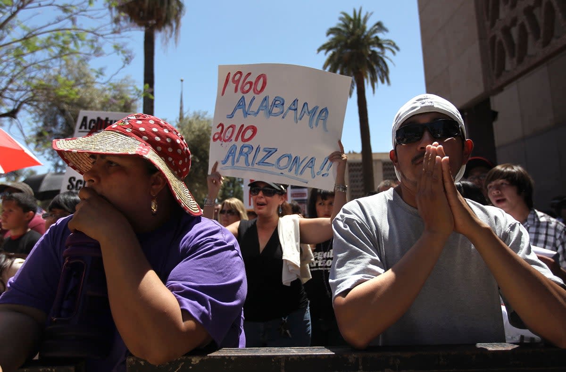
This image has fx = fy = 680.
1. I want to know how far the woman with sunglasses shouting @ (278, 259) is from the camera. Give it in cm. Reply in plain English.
The woman with sunglasses shouting @ (278, 259) sits 315.6 centimetres from the camera.
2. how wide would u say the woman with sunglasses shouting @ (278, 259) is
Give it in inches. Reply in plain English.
The real width of the woman with sunglasses shouting @ (278, 259) is roughly 21.2 inches.
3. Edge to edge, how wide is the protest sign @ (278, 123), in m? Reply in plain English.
Width-wise, the protest sign @ (278, 123) comes in at 0.626 metres.
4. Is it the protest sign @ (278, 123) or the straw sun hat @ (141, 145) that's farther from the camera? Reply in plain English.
As for the protest sign @ (278, 123) and the straw sun hat @ (141, 145), the farther away is the protest sign.
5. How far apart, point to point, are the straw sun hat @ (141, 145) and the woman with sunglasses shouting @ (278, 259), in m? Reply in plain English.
The straw sun hat @ (141, 145) and the woman with sunglasses shouting @ (278, 259) are 1.561 metres apart.
